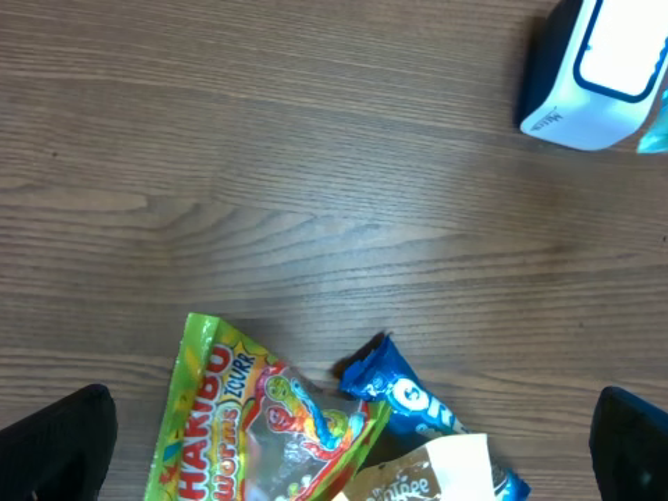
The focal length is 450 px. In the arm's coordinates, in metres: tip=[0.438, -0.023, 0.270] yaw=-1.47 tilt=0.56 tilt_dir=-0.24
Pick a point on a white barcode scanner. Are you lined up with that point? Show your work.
White barcode scanner: pixel (603, 46)
Where the gripper would land: (274, 314)
Gap right in the picture: about 0.244 m
Gap up in the picture: about 0.213 m
Picture right, in the arm's axes = (cos(yaw), sin(yaw)) = (cos(-1.47), sin(-1.47)) = (0.101, -0.995)
Picture up, in the arm's axes = (-sin(yaw), cos(yaw)) = (0.995, 0.101)
Move = gap right * picture right + gap up * picture up = 0.244 * (0.101, -0.995) + 0.213 * (0.995, 0.101) = (0.237, -0.221) m
Target = tip + move = (0.438, -0.023) + (0.237, -0.221) = (0.675, -0.244) m
Distance to move = sqrt(0.237^2 + (-0.221)^2) = 0.324 m
Lined up (within 0.02 m)? 0.324 >= 0.02, so no
